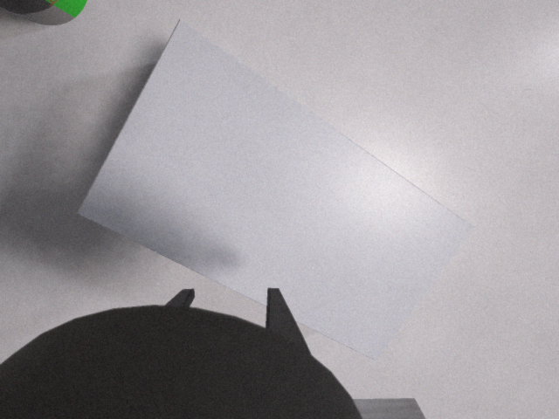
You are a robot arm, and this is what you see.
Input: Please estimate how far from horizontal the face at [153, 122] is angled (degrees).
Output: 0°
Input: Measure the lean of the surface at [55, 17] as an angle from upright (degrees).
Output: 7°
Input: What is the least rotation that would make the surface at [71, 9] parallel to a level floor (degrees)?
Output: 83°
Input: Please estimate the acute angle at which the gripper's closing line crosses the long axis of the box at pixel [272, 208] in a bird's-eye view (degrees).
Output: 33°
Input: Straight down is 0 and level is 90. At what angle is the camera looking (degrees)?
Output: 14°
